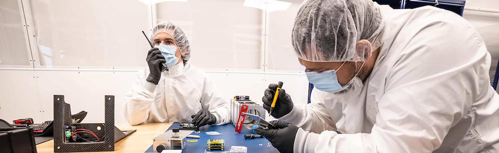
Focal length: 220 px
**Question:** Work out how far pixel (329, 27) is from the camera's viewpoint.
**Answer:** approx. 63.5 centimeters

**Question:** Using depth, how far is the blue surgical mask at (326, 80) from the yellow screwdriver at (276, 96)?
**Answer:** approx. 21.1 centimeters

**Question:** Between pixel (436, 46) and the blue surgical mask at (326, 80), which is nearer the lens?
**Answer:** pixel (436, 46)

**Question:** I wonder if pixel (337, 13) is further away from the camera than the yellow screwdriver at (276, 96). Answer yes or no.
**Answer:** no

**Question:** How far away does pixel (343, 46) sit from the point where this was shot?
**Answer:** approx. 64.4 centimeters

